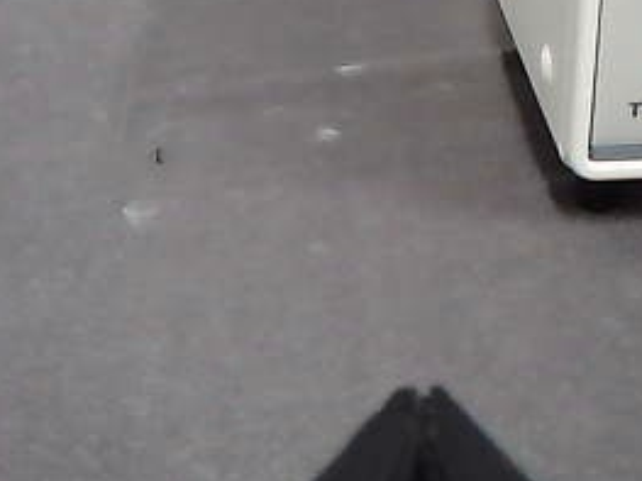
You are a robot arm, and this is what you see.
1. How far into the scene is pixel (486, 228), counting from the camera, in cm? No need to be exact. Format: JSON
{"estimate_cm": 43}
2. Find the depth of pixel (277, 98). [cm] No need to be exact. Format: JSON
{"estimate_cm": 54}
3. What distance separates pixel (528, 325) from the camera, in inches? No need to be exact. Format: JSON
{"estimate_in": 15}
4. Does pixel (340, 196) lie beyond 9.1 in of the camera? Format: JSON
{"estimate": true}
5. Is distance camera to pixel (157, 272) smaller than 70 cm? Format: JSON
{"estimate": true}
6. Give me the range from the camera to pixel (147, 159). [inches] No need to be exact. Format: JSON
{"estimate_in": 19}
